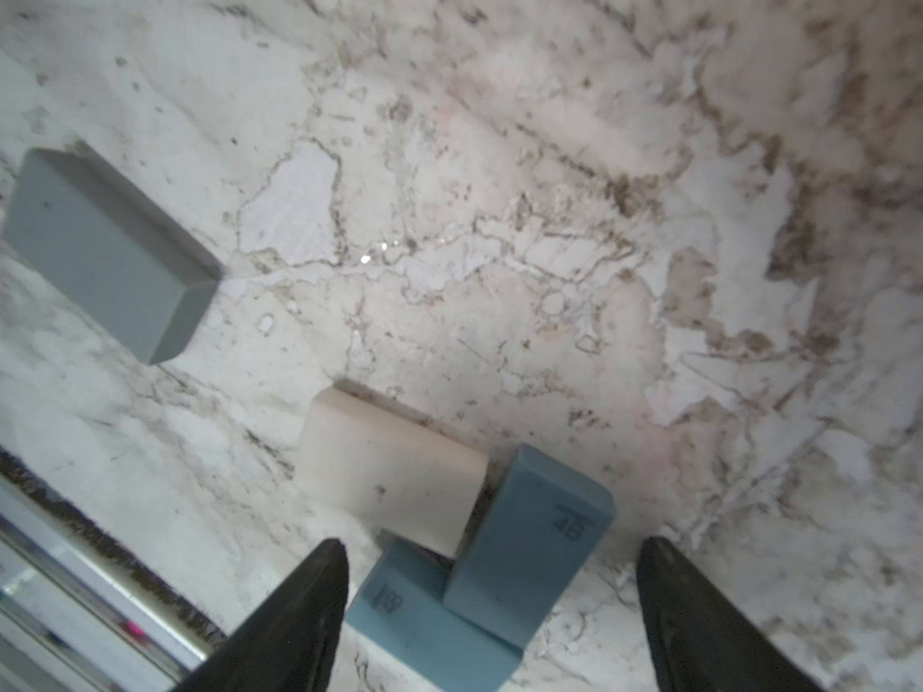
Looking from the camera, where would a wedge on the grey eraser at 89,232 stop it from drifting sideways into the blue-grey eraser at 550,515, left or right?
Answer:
right
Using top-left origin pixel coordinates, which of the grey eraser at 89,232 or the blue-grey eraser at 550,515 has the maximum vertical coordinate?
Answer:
the blue-grey eraser
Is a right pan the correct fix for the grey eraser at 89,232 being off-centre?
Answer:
no
